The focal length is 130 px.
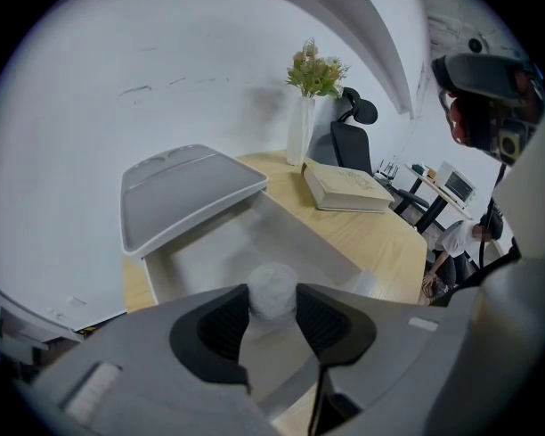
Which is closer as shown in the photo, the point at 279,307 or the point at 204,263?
the point at 279,307

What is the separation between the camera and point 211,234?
0.205m

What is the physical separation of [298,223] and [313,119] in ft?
1.214

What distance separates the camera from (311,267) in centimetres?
18.1

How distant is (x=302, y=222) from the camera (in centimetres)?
16.9

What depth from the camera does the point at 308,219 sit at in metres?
0.276

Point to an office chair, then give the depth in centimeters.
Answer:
[353,137], 63.7 centimeters

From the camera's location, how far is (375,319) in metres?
0.039

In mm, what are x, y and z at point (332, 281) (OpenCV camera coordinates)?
(82, 87, 165)

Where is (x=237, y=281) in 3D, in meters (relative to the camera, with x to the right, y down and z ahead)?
(-0.046, 0.083, 0.164)

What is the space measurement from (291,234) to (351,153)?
0.678 metres

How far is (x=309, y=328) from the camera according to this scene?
0.070m

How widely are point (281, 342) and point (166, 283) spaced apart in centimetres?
16.2

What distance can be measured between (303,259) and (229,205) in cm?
12.9

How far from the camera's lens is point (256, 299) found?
90mm

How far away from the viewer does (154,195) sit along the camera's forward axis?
6.22 inches

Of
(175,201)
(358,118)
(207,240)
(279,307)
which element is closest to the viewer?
(279,307)

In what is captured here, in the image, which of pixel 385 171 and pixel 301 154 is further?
pixel 385 171
